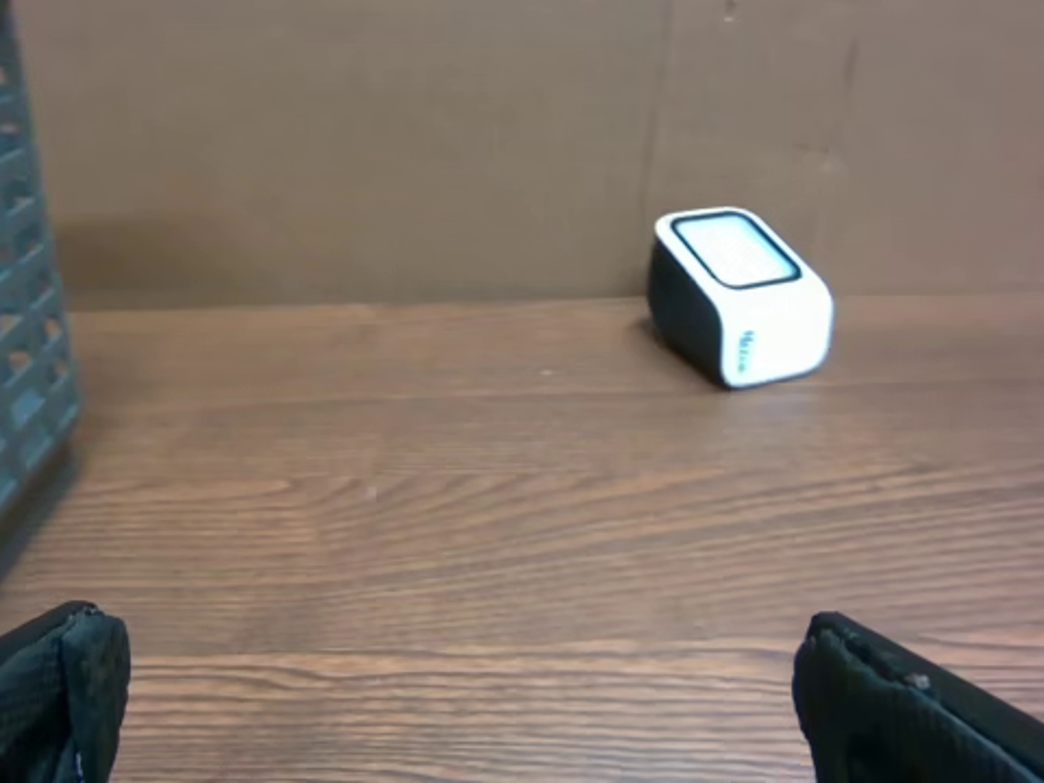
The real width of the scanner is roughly 12.5 centimetres.
